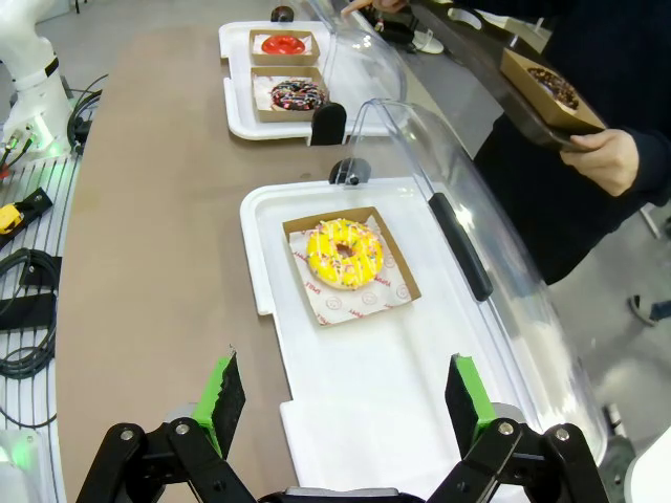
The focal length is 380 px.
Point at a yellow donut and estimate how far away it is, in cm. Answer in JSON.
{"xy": [346, 257], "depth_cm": 44.9}
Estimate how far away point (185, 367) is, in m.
0.38
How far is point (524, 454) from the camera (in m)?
0.08
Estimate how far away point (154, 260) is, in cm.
43.5
